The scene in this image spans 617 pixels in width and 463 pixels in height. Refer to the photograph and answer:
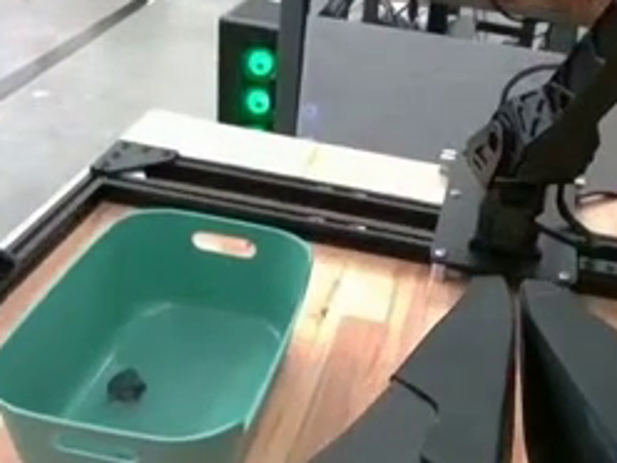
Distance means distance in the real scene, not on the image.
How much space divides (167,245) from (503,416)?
0.57m

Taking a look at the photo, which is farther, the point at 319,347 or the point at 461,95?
the point at 461,95

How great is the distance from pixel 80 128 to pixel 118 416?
7.969 feet

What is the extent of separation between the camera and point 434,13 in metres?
1.72

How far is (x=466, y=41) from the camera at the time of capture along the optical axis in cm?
159.0

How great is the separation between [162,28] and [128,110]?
82.7 cm

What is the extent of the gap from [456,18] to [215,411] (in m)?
1.32

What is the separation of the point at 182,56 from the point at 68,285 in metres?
3.00

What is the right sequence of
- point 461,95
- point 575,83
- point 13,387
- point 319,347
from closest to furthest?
point 13,387 < point 575,83 < point 319,347 < point 461,95

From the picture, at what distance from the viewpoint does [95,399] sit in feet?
1.85

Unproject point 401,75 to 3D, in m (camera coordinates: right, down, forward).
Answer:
(0.195, -0.321, 1.642)

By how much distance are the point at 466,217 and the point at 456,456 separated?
2.278 feet

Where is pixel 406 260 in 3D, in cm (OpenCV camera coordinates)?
(9.0, 2.5, 72.1)

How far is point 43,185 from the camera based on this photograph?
2.53 metres

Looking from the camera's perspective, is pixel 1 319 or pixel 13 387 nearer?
pixel 13 387

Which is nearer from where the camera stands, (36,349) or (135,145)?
(36,349)

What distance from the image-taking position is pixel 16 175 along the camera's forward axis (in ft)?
8.41

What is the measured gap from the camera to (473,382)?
73 mm

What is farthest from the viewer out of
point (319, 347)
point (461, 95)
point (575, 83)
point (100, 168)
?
point (461, 95)

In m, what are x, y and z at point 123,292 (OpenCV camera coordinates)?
(-0.129, 0.043, 0.613)

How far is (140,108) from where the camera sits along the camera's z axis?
3.00m

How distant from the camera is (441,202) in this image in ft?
2.49

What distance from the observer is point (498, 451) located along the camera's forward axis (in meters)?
0.06
